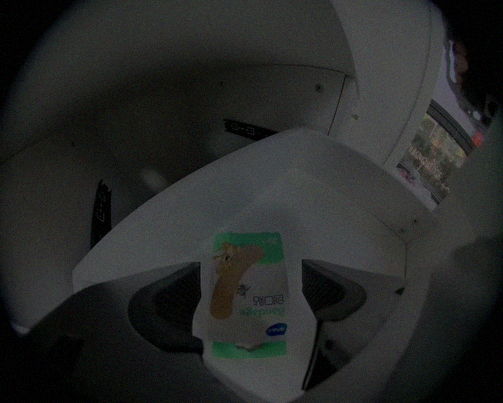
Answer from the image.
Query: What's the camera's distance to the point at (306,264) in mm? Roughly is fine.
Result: Approximately 70 mm.
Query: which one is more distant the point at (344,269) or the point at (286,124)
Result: The point at (286,124).
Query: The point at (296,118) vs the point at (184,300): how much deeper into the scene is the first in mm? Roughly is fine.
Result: Approximately 144 mm.
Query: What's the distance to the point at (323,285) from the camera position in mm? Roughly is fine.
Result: Approximately 50 mm.
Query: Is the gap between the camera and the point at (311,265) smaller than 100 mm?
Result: Yes.
